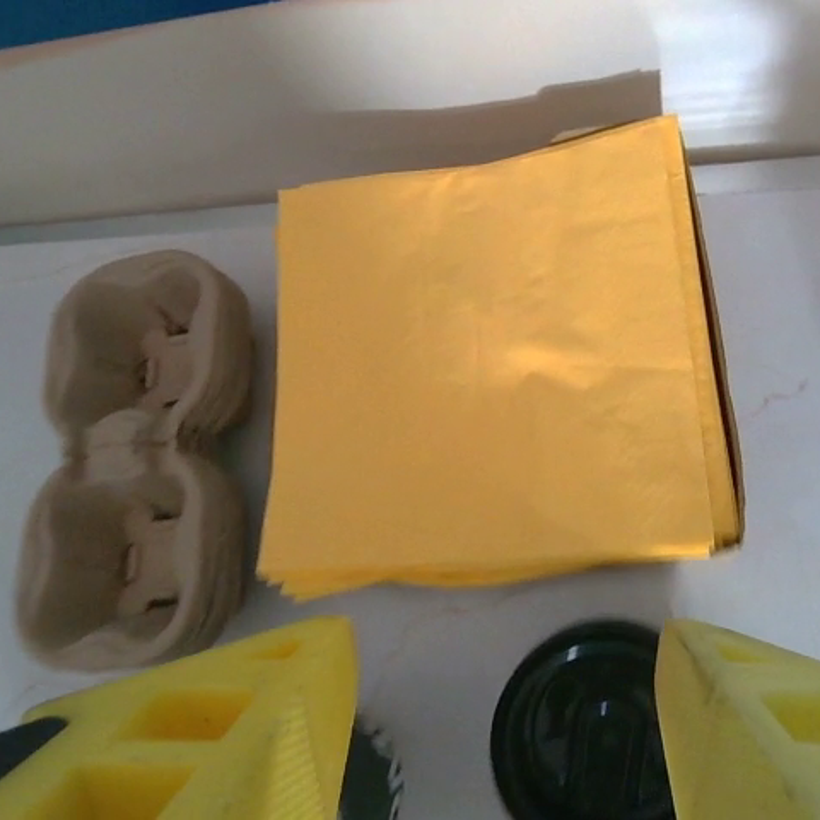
Query: Distance of the brown cardboard cup carrier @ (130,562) from the lens? Reply in plain English.
Result: About 358 mm.
Query: Which way must you shift to be aligned with the brown cardboard cup carrier: left or right? Reply in plain English.
Result: Left.
Query: How far forward until the jaws are level with the yellow napkin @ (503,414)? Reply in plain English.
Result: 203 mm more.
